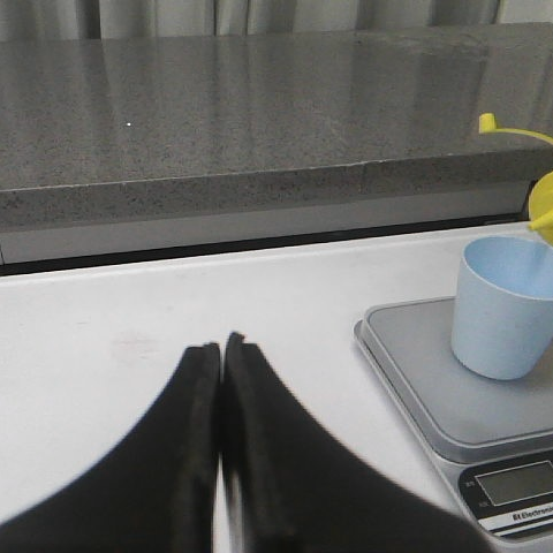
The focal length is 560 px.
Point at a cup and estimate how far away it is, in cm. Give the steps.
Position in the image: (508, 319)
Endpoints: (504, 379), (527, 240)
Size in the image = √((527 − 504)² + (379 − 240)²) = 141 px
Physical size ≈ 9.8 cm
Depth = focal length × physical size / size in the image = 560 × 9.8 / 141 = 38.9 cm
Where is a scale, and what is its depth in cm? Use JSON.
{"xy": [505, 442], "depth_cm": 36.3}
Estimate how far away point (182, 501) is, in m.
0.064
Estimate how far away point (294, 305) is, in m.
0.538
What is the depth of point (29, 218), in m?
0.546
